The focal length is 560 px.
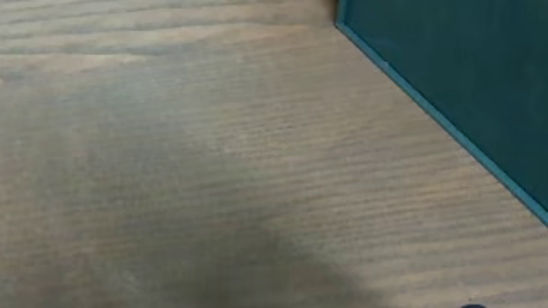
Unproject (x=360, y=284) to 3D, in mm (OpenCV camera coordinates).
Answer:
(31, 49, 216)

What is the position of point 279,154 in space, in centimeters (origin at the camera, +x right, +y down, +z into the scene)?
(0.2, 0.0, 24.7)

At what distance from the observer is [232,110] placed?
0.261 metres

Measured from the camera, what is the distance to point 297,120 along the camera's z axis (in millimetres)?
260

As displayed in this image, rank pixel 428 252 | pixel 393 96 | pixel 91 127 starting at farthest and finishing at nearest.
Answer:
pixel 393 96 → pixel 91 127 → pixel 428 252

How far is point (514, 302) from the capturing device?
21.7 centimetres

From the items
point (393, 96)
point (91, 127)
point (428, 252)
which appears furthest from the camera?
point (393, 96)

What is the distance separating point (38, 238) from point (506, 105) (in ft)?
0.636

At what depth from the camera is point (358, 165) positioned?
0.247m

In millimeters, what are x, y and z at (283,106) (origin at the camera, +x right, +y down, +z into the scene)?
(3, -22, 263)

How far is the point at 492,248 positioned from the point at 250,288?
0.094 meters

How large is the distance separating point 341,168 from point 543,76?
3.21 inches

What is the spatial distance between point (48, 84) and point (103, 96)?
0.030 metres

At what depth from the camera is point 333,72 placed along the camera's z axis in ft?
0.913

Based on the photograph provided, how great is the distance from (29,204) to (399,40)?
0.182 metres

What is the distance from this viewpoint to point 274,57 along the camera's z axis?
28.2cm

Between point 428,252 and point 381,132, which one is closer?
point 428,252

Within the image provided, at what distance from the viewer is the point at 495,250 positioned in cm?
22.9

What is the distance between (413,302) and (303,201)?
5.6cm

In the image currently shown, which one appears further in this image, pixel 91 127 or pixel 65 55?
pixel 65 55

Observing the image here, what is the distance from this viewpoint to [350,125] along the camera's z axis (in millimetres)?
260

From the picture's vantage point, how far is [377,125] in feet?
0.855

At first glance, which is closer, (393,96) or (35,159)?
(35,159)
